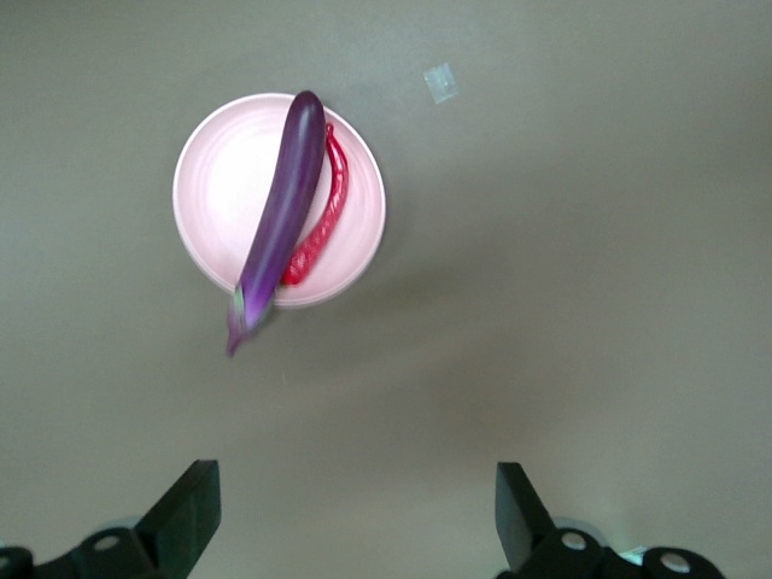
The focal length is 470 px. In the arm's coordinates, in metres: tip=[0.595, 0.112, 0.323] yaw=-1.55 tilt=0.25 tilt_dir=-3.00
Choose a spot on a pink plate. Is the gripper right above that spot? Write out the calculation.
Pink plate: pixel (211, 192)
Where the gripper would land: (368, 252)
Offset right in the picture: about -0.148 m
Offset up in the picture: about 0.061 m
Picture right, in the arm's axes = (cos(yaw), sin(yaw)) = (cos(-1.55), sin(-1.55)) = (0.021, -1.000)
Picture up, in the arm's axes = (-sin(yaw), cos(yaw)) = (1.000, 0.021)
Move = offset right * picture right + offset up * picture up = -0.148 * (0.021, -1.000) + 0.061 * (1.000, 0.021) = (0.058, 0.149) m
Target = tip + move = (0.595, 0.112) + (0.058, 0.149) = (0.653, 0.261) m
Length of the move = sqrt(0.058^2 + 0.149^2) = 0.160 m
Lined up (within 0.02 m)? 0.160 >= 0.02, so no
